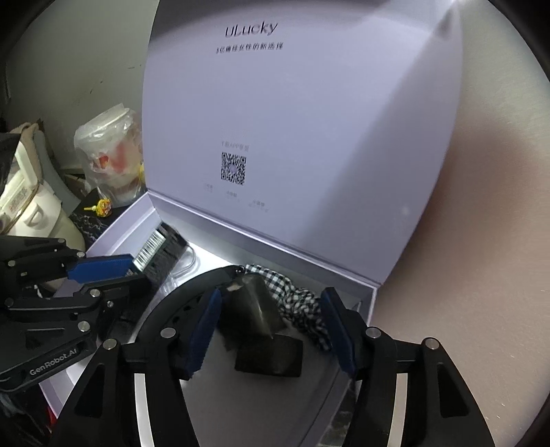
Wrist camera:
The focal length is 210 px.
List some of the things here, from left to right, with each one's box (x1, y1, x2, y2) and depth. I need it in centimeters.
yellow wrapped lollipop: [84, 199, 112, 217]; 23.5 cm
white plastic appliance: [89, 0, 462, 447]; 9.9 cm
black and white checkered scrunchie: [245, 264, 331, 351]; 13.7 cm

